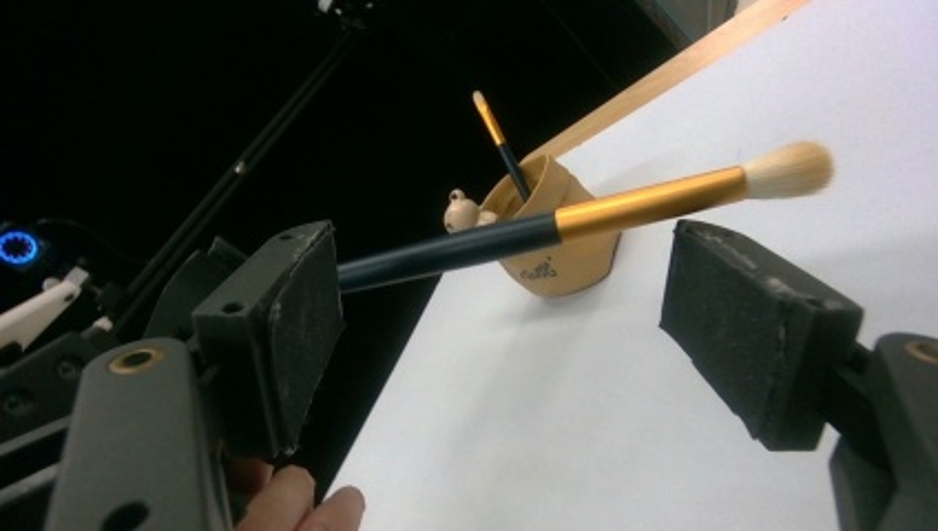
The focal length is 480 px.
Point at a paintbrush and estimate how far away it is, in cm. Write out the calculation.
Location: (790, 171)
Endpoints: (342, 283), (831, 161)
Apparent size = sqrt((831 - 342)^2 + (283 - 161)^2) = 504 px
Actual size ≈ 9.9 cm
Depth = focal length * actual size / apparent size = 480 * 9.9 / 504 = 9.4 cm
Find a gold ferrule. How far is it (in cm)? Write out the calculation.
Location: (653, 204)
Endpoints: (559, 227), (743, 181)
Apparent size = sqrt((743 - 559)^2 + (227 - 181)^2) = 190 px
Actual size ≈ 3.7 cm
Depth = focal length * actual size / apparent size = 480 * 3.7 / 190 = 9.3 cm
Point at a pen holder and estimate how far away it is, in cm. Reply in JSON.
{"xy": [558, 271], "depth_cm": 31.5}
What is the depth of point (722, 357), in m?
0.085
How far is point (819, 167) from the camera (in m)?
0.089
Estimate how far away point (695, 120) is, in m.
0.340
